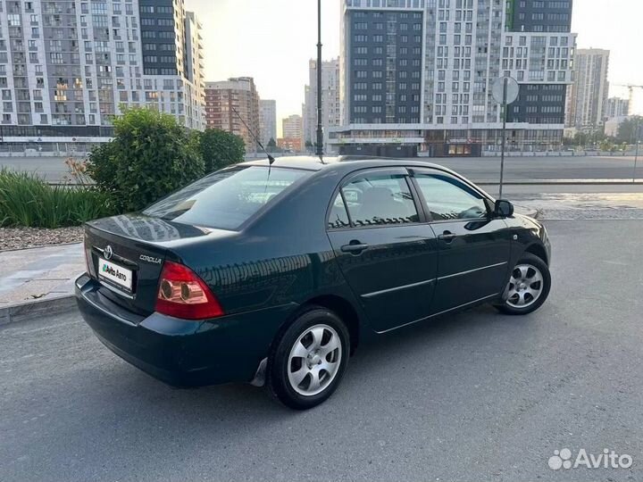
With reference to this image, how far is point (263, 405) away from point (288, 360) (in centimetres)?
46

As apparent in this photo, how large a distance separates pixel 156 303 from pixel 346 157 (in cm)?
207

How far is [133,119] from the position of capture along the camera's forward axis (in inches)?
354

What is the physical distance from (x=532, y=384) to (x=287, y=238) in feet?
6.86

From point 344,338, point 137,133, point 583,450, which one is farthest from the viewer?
point 137,133

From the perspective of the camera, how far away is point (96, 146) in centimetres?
987

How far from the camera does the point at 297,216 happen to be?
3.22 meters

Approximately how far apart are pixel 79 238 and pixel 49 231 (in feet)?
2.66

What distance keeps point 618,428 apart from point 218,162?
41.3 ft

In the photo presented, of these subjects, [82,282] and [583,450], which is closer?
[583,450]

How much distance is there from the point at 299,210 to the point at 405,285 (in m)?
1.07

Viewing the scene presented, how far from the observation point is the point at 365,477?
2570 millimetres

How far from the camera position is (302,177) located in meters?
3.50

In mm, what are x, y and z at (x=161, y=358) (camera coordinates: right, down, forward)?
(-894, 655, 2766)

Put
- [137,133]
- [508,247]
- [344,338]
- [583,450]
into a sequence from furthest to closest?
1. [137,133]
2. [508,247]
3. [344,338]
4. [583,450]

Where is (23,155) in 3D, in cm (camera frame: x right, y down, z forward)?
(-4310, -1234, 7175)

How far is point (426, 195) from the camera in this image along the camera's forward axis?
4.08 m

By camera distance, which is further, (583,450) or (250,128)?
(250,128)

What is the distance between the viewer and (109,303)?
10.6 feet

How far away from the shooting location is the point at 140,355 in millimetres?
2881

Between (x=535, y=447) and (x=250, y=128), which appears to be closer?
(x=535, y=447)

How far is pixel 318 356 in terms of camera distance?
3287 mm

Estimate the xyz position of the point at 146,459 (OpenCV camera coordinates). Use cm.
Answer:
(-97, 120, 273)
